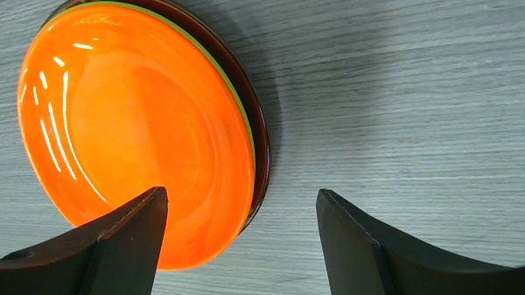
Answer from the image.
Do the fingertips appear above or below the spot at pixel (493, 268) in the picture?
Above.
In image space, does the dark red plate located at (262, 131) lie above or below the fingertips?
Above.
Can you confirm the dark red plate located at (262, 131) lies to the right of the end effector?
Yes.
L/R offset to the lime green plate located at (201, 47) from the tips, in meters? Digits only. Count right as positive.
-0.017
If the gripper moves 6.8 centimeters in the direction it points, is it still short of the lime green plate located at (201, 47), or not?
No.
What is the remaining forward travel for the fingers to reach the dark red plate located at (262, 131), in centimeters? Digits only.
3.4
